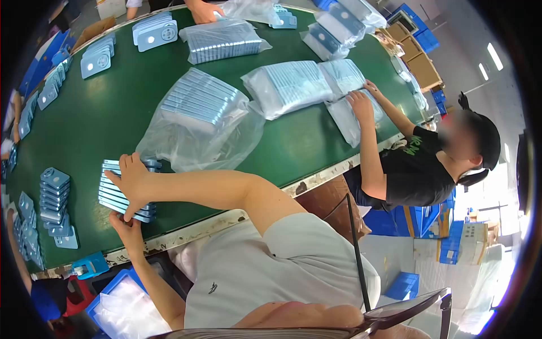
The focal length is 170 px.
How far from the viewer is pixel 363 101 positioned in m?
0.495

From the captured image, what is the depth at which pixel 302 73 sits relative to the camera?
0.517 meters

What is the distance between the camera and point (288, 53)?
0.643 m

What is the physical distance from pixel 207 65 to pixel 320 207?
0.932 metres

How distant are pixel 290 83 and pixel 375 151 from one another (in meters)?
0.349

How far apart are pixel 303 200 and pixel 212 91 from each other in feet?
3.060

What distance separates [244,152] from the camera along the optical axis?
1.565 ft

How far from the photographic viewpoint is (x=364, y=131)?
49.0 cm

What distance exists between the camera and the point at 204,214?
1.406 ft

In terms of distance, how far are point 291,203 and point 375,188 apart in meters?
0.365

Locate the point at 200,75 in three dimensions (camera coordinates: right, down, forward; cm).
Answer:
(-18.2, -27.2, 40.5)

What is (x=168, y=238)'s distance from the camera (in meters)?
0.386

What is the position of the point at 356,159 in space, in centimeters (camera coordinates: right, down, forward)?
(37.8, -5.5, 65.0)

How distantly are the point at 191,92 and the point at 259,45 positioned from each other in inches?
13.47

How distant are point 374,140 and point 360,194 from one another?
1.163ft

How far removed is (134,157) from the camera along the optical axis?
300 millimetres

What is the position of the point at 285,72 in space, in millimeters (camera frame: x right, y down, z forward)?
(65, -329, 499)

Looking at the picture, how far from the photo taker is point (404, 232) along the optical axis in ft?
3.005
